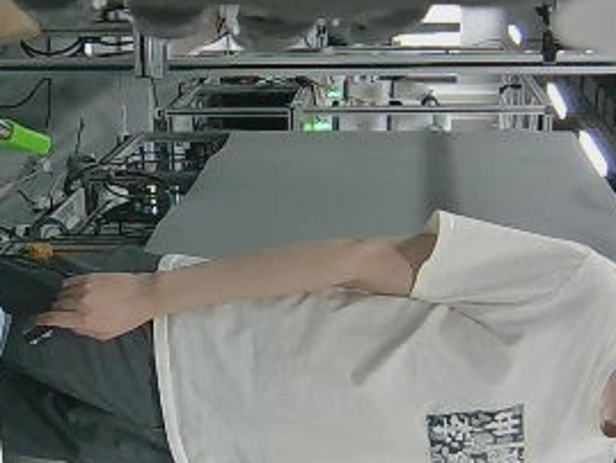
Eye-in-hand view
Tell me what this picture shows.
A sideways view of a person in a white T-shirt and dark trousers beside a large grey surface, with metal frames and cables behind.

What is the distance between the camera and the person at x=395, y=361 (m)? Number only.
1.30

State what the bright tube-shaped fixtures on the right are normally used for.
Lighting the room.

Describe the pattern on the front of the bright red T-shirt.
The T-shirt is white, with a black-and-white print.

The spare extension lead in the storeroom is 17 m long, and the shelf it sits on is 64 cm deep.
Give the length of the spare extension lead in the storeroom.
The spare extension lead is 17 m long.

